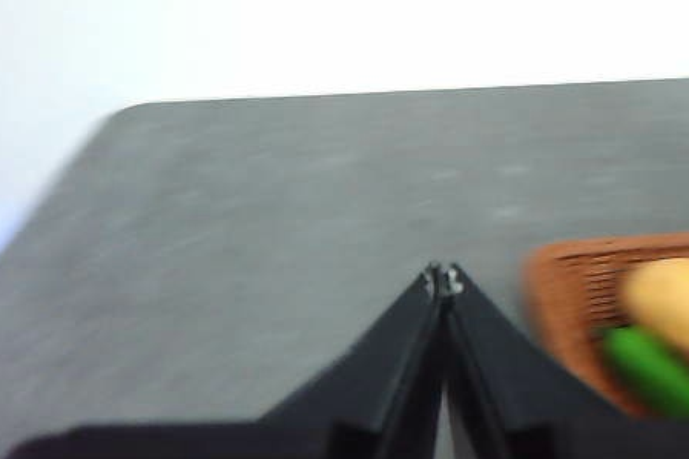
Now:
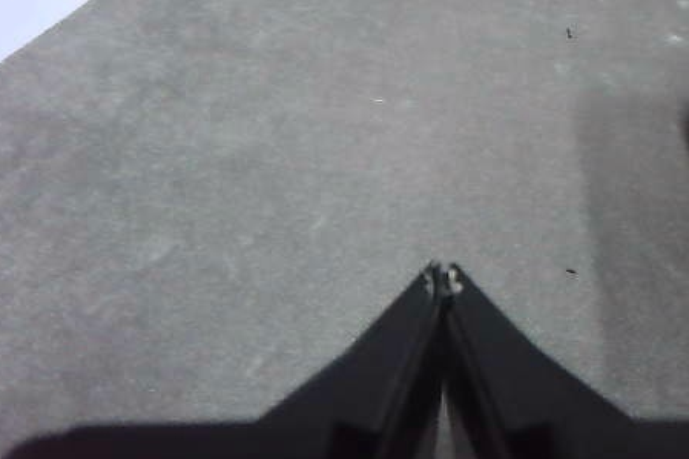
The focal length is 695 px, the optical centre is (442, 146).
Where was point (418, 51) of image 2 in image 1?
[287, 276]
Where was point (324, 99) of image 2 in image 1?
[206, 354]
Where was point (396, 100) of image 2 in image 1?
[272, 340]
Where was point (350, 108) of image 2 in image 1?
[231, 359]
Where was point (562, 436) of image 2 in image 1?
on the gripper
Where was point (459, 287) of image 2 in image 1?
on the gripper
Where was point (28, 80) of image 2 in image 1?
out of view
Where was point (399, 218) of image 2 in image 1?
out of view
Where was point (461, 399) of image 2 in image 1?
on the gripper
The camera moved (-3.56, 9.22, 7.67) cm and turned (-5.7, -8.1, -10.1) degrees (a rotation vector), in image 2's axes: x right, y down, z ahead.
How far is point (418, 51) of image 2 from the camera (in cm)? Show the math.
Same point in image 1: (287, 276)
Lens distortion: small
Corrected for the turn = (287, 276) rotated by (5.7, 8.1, 10.1) degrees = (375, 184)
Shift in y = 184 - 51 = 133 px
Pixels from centre = 184 - 146 = 38 px
Depth = (focal length * move down - pixels from centre * move ahead) / shift = (695 * 9.22 - 38 * 7.67) / 133 = (6407.9 - 291.46) / 133 = 6116.44 / 133 = 46.0 cm
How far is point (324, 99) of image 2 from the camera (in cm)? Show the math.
Same point in image 1: (206, 354)
Lens distortion: small
Corrected for the turn = (206, 354) rotated by (5.7, 8.1, 10.1) degrees = (290, 241)
Shift in y = 241 - 99 = 142 px
Pixels from centre = 241 - 146 = 95 px
Depth = (focal length * move down - pixels from centre * move ahead) / shift = (695 * 9.22 - 95 * 7.67) / 142 = (6407.9 - 728.65) / 142 = 5679.25 / 142 = 40.0 cm
